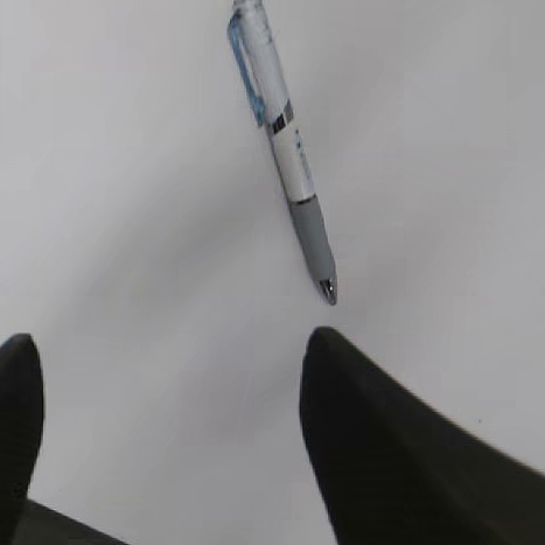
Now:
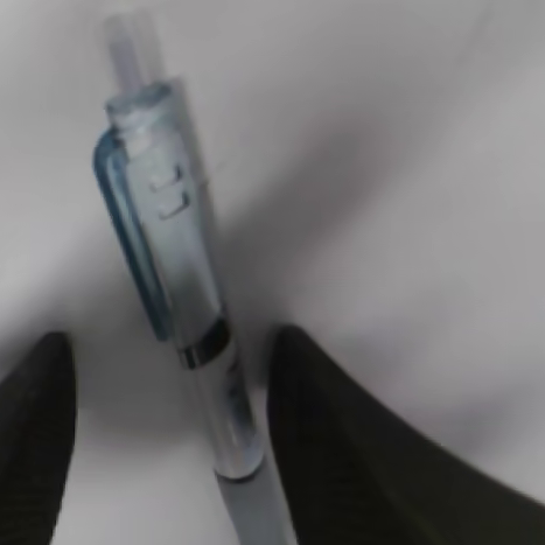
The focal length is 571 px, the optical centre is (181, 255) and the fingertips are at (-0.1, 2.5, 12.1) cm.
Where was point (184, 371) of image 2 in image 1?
[271, 140]
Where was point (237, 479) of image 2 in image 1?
[301, 201]
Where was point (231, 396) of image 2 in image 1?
[298, 147]
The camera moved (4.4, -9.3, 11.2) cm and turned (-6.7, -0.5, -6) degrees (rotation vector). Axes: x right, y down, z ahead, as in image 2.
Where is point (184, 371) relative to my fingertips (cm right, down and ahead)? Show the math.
In image 1: (271, 140)
Lens distortion: small
Corrected for the turn = (271, 140) rotated by (6.7, 0.5, 6) degrees = (294, 79)
Disparity in y = 79 − 371 = -292 px
Pixels from centre = 79 − 255 = -176 px
Depth = (focal length × move down − pixels from centre × move ahead) / disparity = (571 × (-9.3) − (-176) × 11.2) / (-292) = (-5310.3 − (-1971.2)) / (-292) = -3339.1 / (-292) = 11.4 cm
Right of the camera = (x − centre x) × depth / focal length = (184 − 181) × 11.4 / 571 = 0.1 cm
Down from the camera = (y − centre y) × depth / focal length = (371 − 255) × 11.4 / 571 = 2.3 cm
Offset = (right, down, depth) − fingertips = (0.1, 2.3, 11.4) − (-0.1, 2.5, 12.1) = (0.2, -0.2, -0.7) cm
If I closed now, would that point be between the fingertips? yes
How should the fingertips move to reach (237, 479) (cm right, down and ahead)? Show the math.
In image 1: (301, 201)
Lens distortion: small
Corrected for the turn = (301, 201) rotated by (6.7, 0.5, 6) degrees = (317, 146)
Disparity in y = 146 − 479 = -333 px
Pixels from centre = 146 − 255 = -109 px
Depth = (focal length × move down − pixels from centre × move ahead) / disparity = (571 × (-9.3) − (-109) × 11.2) / (-333) = (-5310.3 − (-1220.8)) / (-333) = -4089.5 / (-333) = 12.3 cm
Right of the camera = (x − centre x) × depth / focal length = (237 − 181) × 12.3 / 571 = 1.2 cm
Down from the camera = (y − centre y) × depth / focal length = (479 − 255) × 12.3 / 571 = 4.8 cm
Offset = (right, down, depth) − fingertips = (1.2, 4.8, 12.3) − (-0.1, 2.5, 12.1) = (1.3, 2.3, 0.2) cm
If I closed now, would that point be between the fingertips? no
